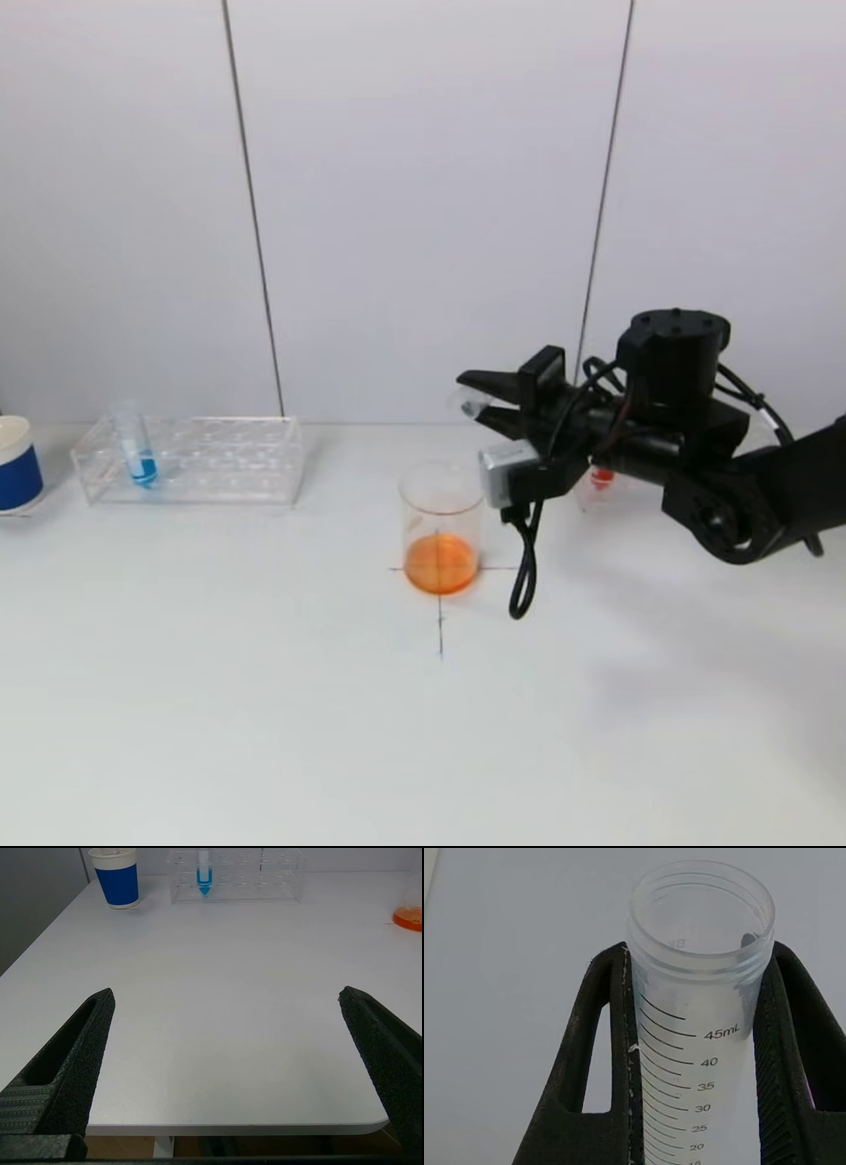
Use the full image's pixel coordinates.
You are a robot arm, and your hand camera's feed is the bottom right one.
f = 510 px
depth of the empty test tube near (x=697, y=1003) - 147 millimeters
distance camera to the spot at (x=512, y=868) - 355 millimeters
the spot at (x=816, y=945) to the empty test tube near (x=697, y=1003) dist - 228 millimeters
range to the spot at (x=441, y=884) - 356 millimeters
